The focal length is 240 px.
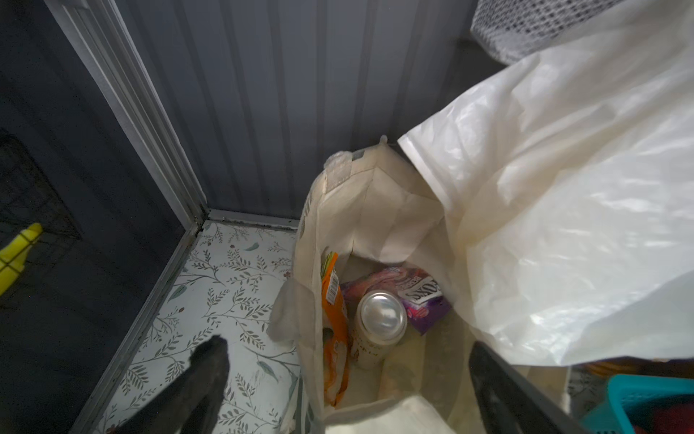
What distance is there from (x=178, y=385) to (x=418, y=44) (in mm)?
356

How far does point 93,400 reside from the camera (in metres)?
0.337

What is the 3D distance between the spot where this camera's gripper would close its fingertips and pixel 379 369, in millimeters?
308

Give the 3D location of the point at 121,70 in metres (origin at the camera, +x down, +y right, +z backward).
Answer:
(-0.181, -0.298, -0.320)

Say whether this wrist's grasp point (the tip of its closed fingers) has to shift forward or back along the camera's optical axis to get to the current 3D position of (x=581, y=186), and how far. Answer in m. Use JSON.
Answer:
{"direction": "forward", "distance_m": 0.019}

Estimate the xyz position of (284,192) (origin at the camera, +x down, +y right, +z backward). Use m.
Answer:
(-0.047, -0.126, -0.492)

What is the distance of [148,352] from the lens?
351 mm

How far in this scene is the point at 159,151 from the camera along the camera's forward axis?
1.332 feet

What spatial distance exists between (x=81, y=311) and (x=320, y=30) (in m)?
0.461

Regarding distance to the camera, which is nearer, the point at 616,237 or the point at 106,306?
the point at 616,237

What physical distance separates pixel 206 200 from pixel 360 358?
1.436ft

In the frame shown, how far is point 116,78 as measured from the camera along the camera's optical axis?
12.64 inches

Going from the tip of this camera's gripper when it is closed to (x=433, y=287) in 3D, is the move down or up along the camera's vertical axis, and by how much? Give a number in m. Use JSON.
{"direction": "down", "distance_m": 0.040}

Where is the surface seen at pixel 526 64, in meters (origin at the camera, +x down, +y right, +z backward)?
(-0.093, 0.116, -0.157)

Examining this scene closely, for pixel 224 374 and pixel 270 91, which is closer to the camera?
pixel 224 374

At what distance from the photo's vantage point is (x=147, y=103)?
1.181ft

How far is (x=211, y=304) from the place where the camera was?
0.400 m

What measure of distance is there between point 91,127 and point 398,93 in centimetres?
40.5

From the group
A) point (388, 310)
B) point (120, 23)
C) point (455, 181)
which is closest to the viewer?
point (455, 181)

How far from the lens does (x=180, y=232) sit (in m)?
0.511

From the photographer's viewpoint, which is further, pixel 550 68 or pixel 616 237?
pixel 550 68

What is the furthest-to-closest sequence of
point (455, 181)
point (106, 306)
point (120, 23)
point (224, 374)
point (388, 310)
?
1. point (106, 306)
2. point (120, 23)
3. point (388, 310)
4. point (455, 181)
5. point (224, 374)

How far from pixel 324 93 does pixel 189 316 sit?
0.382 m

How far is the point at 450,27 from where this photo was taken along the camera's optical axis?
28.0cm

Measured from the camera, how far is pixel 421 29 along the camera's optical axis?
0.283m

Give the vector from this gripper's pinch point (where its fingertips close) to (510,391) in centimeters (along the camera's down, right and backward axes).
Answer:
(-0.3, 4.8, 2.3)
